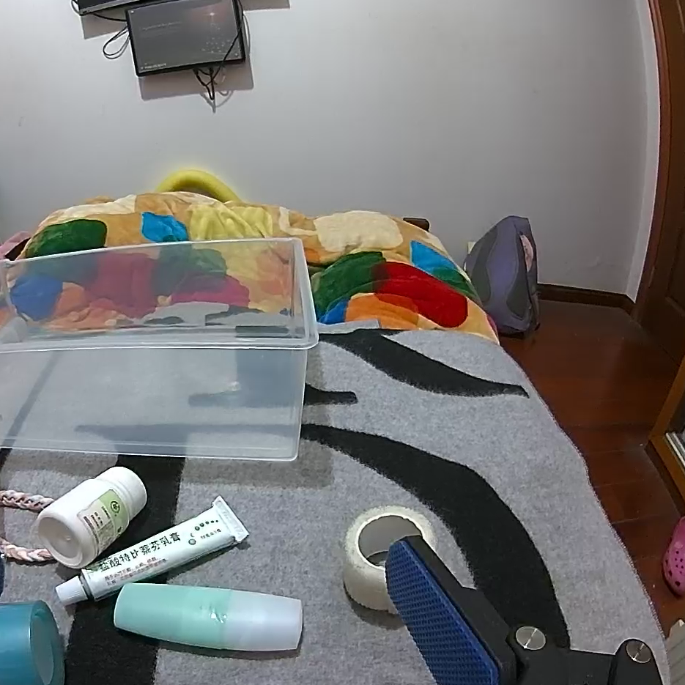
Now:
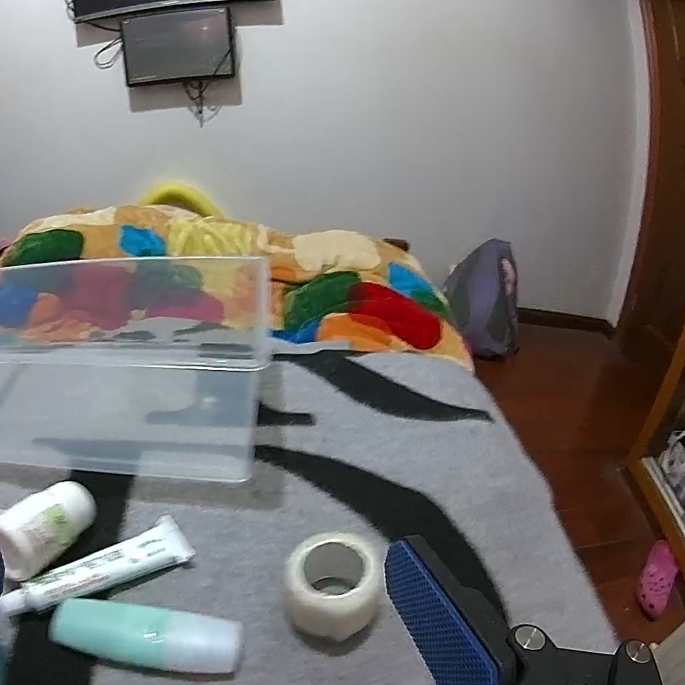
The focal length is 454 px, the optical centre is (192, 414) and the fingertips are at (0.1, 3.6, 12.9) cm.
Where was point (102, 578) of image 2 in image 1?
[160, 561]
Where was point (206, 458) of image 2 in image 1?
[252, 439]
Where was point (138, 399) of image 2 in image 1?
[179, 383]
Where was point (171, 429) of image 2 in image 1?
[214, 411]
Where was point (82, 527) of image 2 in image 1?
[134, 512]
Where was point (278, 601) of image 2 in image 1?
[336, 577]
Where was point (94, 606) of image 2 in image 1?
[154, 590]
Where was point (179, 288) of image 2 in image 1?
[203, 273]
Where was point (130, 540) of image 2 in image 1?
[185, 522]
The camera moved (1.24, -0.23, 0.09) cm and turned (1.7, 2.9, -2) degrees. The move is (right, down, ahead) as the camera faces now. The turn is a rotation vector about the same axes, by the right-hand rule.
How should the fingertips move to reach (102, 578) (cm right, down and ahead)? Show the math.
Same point in image 1: (160, 561)
Lens distortion: too large to triangulate
Depth by eye ≈ 17.6 cm
Right of the camera ≈ -3.7 cm
Down from the camera ≈ 6.7 cm
Offset = (right, down, depth) - fingertips = (-3.7, 6.7, 17.6) - (0.1, 3.6, 12.9) = (-3.8, 3.1, 4.7) cm
Between the fingers? no
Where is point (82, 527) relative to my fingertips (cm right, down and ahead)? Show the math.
Same point in image 1: (134, 512)
Lens distortion: too large to triangulate
Depth by eye ≈ 19.7 cm
Right of the camera ≈ -5.0 cm
Down from the camera ≈ 5.1 cm
Offset = (right, down, depth) - fingertips = (-5.0, 5.1, 19.7) - (0.1, 3.6, 12.9) = (-5.1, 1.5, 6.8) cm
Between the fingers? no
